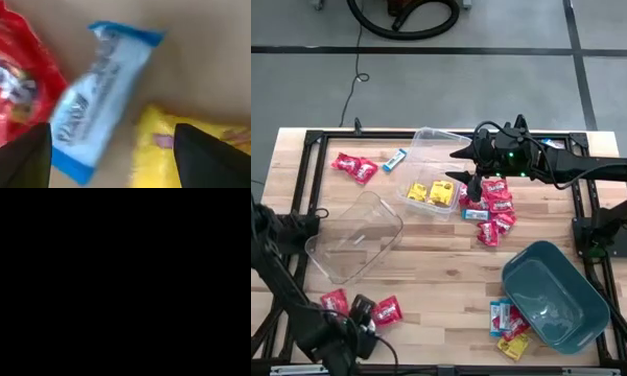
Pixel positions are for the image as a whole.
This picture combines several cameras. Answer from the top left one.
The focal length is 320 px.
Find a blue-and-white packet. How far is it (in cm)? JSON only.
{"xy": [100, 96], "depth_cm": 13.7}
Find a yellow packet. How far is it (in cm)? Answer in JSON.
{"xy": [156, 183], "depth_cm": 15.1}
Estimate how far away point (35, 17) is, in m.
0.159
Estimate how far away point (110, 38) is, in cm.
13.4
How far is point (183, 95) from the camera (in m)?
0.154
